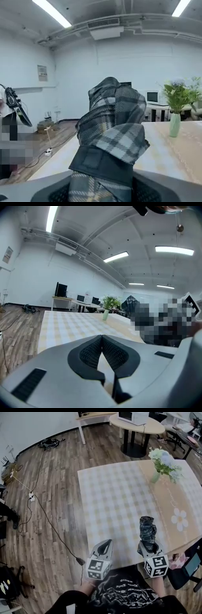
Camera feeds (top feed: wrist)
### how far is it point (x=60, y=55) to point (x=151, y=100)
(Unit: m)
4.093 meters

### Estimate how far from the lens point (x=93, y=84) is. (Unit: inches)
153.3 inches

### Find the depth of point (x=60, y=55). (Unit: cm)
408.2 centimeters

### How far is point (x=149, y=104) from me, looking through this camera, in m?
1.708 meters

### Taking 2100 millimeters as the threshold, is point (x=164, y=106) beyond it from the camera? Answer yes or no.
no

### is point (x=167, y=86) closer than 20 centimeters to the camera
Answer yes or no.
no

